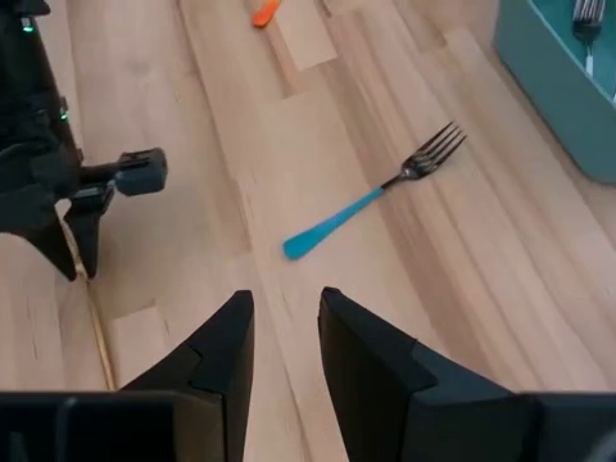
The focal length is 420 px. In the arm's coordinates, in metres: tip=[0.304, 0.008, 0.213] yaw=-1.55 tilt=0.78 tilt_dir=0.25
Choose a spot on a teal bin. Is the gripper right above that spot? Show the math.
Teal bin: at (611, 141)
Where the gripper would land: (330, 367)
Error right in the image ~ 0.195 m
Error up in the image ~ 0.135 m
Image right, in the arm's axes = (cos(yaw), sin(yaw)) = (cos(-1.55), sin(-1.55)) = (0.021, -1.000)
Image up, in the arm's axes = (-sin(yaw), cos(yaw)) = (1.000, 0.021)
Move = error right * image right + error up * image up = 0.195 * (0.021, -1.000) + 0.135 * (1.000, 0.021) = (0.139, -0.192) m
New position = tip + move = (0.304, 0.008) + (0.139, -0.192) = (0.443, -0.184) m
Distance to move = sqrt(0.139**2 + (-0.192)**2) = 0.237 m
Lined up (within 0.02 m)? 0.237 >= 0.02, so no
